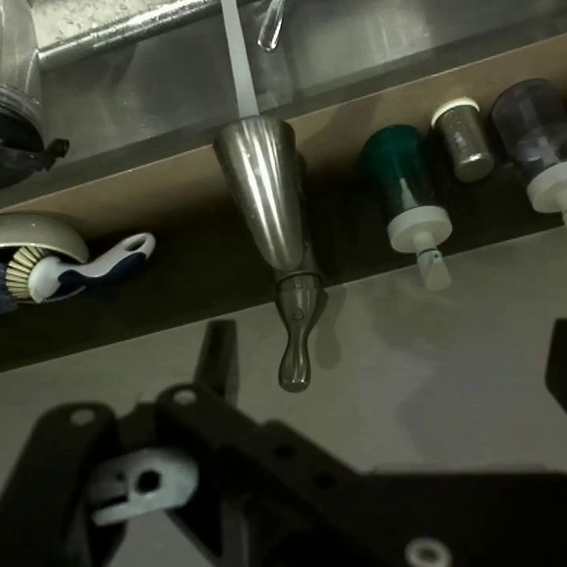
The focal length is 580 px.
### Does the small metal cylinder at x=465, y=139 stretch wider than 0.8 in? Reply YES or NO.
YES

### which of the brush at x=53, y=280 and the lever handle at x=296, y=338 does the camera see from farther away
the brush

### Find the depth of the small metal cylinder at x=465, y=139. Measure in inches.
21.6 in

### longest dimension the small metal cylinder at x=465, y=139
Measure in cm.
8.1 cm

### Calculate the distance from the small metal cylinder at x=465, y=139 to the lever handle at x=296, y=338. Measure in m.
0.253 m

